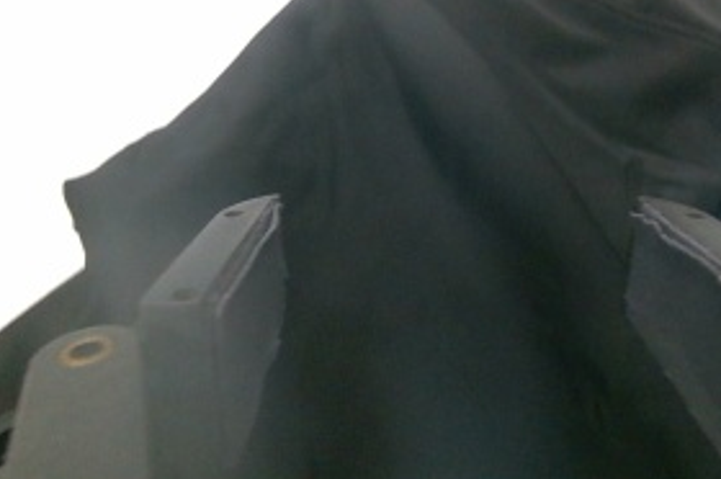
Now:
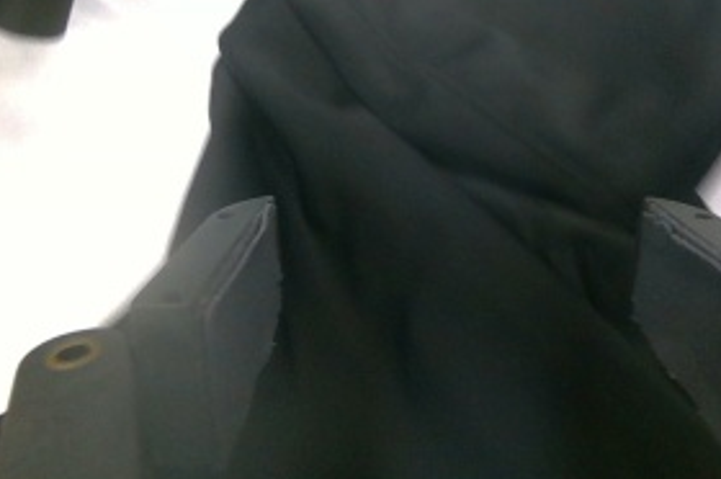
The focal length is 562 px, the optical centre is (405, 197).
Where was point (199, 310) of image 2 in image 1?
on the gripper
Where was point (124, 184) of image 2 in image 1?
out of view
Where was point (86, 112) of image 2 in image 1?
out of view
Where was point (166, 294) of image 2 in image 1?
on the gripper
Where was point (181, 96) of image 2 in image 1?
out of view
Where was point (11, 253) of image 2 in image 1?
out of view
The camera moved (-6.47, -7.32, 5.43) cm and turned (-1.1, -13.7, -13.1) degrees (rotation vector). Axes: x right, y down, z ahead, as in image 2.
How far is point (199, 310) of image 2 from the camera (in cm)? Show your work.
Match in image 1: it moves with the camera, so can't triangulate
Depth ≈ 6.5 cm
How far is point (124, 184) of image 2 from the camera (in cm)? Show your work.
Match in image 1: out of view, so can't triangulate
Depth ≈ 18.3 cm
